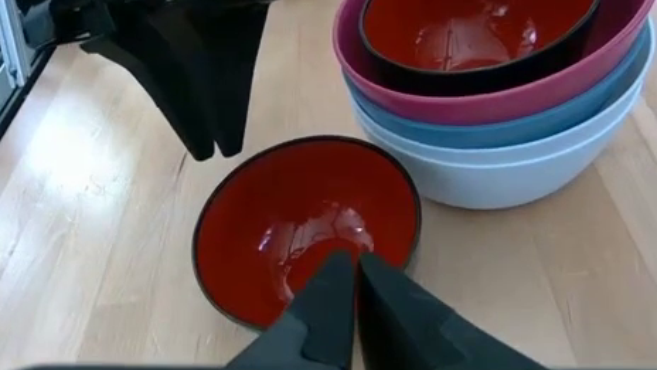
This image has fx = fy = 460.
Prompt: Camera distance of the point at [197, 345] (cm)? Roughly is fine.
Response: 27cm

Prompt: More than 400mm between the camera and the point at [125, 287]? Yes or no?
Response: no

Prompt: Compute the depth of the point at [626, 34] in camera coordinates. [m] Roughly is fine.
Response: 0.20m

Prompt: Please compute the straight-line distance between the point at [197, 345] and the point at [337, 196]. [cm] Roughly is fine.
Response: 12cm

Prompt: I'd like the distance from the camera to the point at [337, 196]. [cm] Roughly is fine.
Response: 27cm

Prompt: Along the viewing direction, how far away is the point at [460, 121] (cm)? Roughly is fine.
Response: 21cm

